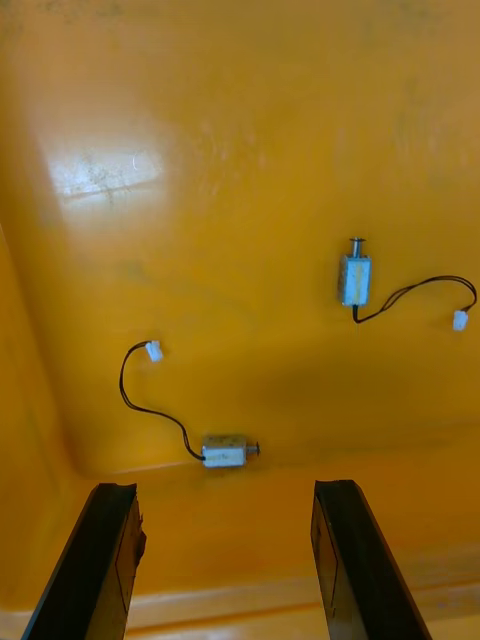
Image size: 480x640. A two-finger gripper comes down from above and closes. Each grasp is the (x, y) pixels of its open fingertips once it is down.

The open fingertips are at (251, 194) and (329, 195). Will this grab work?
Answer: No

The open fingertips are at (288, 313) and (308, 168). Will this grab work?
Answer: No

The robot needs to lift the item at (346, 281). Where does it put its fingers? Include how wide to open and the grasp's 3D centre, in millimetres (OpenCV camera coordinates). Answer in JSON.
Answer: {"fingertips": [[315, 272], [389, 270]], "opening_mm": 33, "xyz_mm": [54, -17, 173]}

